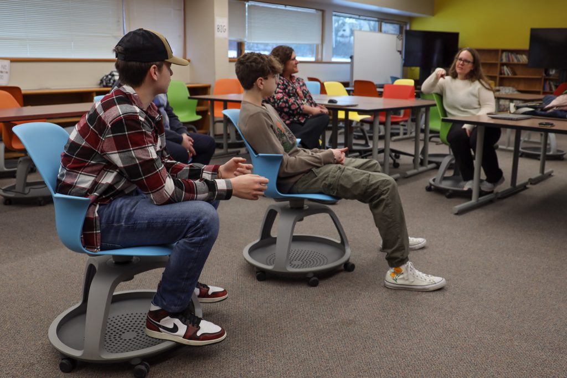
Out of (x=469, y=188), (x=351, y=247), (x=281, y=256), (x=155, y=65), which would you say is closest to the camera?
(x=155, y=65)

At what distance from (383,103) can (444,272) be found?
233 centimetres

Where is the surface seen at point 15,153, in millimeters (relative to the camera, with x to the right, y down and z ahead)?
(-2850, -383, 5430)

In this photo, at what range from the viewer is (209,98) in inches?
208

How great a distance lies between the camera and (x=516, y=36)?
31.4ft

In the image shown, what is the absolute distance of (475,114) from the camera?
3984 millimetres

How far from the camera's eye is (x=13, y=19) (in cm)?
536

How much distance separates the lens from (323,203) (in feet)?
12.4

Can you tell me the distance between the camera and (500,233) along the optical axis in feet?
10.1

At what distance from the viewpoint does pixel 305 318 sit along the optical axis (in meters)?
2.03

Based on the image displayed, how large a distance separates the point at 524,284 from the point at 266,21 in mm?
6544

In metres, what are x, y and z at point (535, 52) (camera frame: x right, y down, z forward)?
(4.10, -2.22, 8.29)

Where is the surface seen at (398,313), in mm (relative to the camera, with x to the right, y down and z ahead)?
(470, 508, 2078)

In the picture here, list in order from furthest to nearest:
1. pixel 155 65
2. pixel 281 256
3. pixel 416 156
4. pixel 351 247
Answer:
pixel 416 156, pixel 351 247, pixel 281 256, pixel 155 65

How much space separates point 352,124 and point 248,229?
8.59ft

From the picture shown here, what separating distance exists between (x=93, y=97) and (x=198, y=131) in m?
1.59

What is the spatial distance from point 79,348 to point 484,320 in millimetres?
1511

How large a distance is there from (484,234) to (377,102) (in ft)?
6.54

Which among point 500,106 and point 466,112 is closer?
point 466,112

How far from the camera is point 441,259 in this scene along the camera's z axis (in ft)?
8.74

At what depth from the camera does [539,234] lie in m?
3.08

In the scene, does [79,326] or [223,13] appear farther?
[223,13]

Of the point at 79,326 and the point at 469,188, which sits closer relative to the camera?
the point at 79,326
